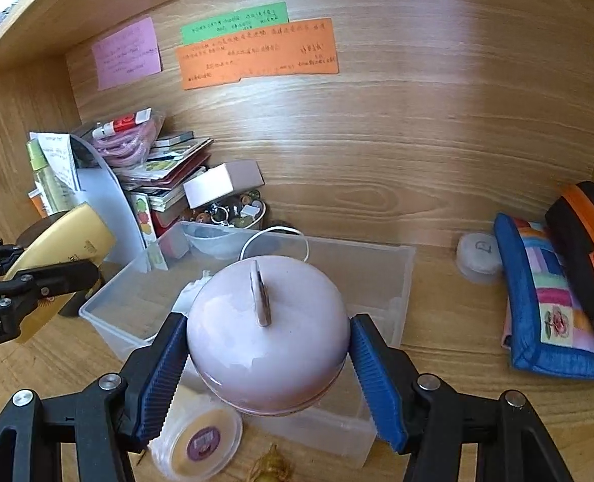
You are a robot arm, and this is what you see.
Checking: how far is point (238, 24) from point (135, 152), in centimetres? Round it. 20
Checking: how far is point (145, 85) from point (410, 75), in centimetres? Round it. 36
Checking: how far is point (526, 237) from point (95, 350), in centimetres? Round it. 47
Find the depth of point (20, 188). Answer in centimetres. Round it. 36
